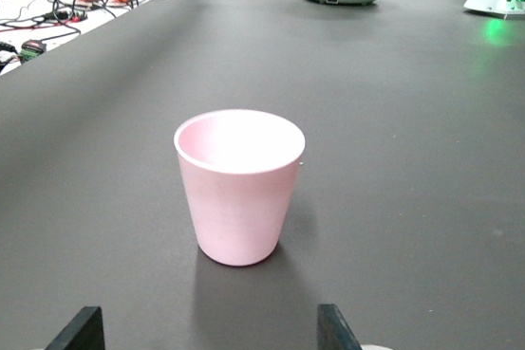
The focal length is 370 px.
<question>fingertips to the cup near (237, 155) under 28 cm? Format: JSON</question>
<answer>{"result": true}</answer>
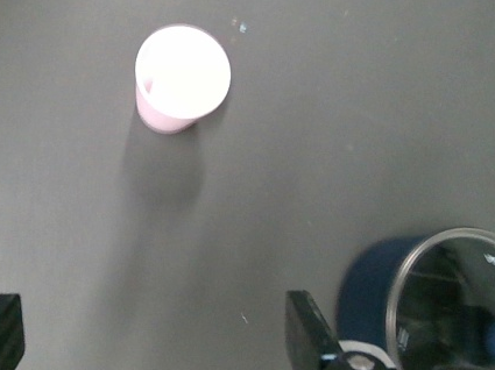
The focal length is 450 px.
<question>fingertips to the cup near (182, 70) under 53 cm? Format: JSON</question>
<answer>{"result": true}</answer>
